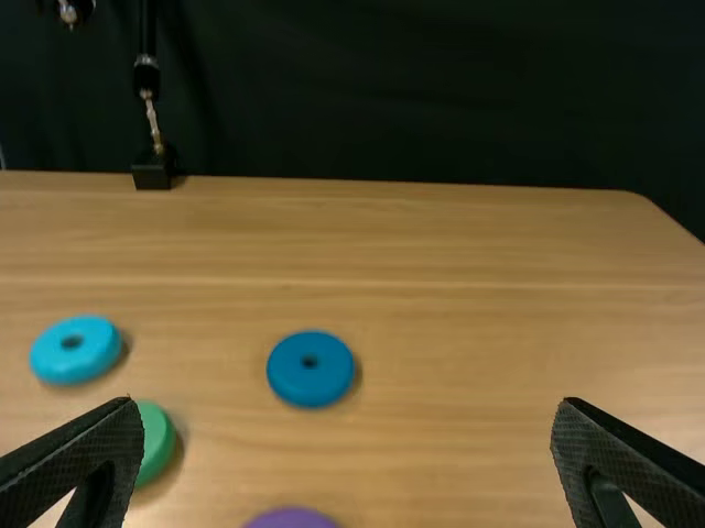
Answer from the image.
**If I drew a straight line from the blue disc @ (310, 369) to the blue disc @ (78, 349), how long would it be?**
About 17.8cm.

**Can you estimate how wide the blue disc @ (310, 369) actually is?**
About 6.6cm.

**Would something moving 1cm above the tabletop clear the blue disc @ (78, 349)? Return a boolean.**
False

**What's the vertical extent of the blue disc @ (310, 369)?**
About 2.0cm.

